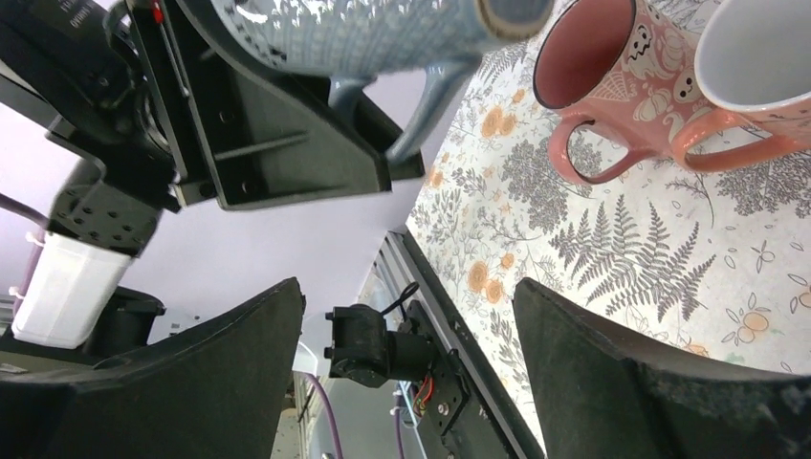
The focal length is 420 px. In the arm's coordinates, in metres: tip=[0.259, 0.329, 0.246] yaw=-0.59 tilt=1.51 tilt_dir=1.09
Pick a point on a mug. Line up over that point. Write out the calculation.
Mug: pixel (753, 61)
Where the gripper would land: (758, 367)
Gap right in the picture ≈ 0.088 m
Gap up in the picture ≈ 0.137 m
Picture right, in the arm's axes = (cos(yaw), sin(yaw)) = (cos(-0.59), sin(-0.59)) = (0.831, -0.556)
Picture up, in the arm's axes = (-sin(yaw), cos(yaw)) = (0.556, 0.831)
Move = gap right × picture right + gap up × picture up = 0.088 × (0.831, -0.556) + 0.137 × (0.556, 0.831) = (0.149, 0.065) m
Target = tip + move = (0.259, 0.329) + (0.149, 0.065) = (0.408, 0.394) m
Distance to move = √(0.149² + 0.065²) = 0.163 m
Lined up before moving (within 0.02 m)? 0.163 ≥ 0.02, so no
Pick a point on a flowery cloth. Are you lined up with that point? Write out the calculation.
Flowery cloth: pixel (671, 248)
Where the gripper would land: (758, 367)
Gap right in the picture ≈ -0.020 m
Gap up in the picture ≈ 0.093 m
Picture right, in the arm's axes = (cos(yaw), sin(yaw)) = (cos(-0.59), sin(-0.59)) = (0.831, -0.556)
Picture up, in the arm's axes = (-sin(yaw), cos(yaw)) = (0.556, 0.831)
Move = gap right × picture right + gap up × picture up = -0.020 × (0.831, -0.556) + 0.093 × (0.556, 0.831) = (0.035, 0.088) m
Target = tip + move = (0.259, 0.329) + (0.035, 0.088) = (0.294, 0.417) m
Distance to move = √(0.035² + 0.088²) = 0.095 m
Lined up (within 0.02 m)? 0.095 ≥ 0.02, so no
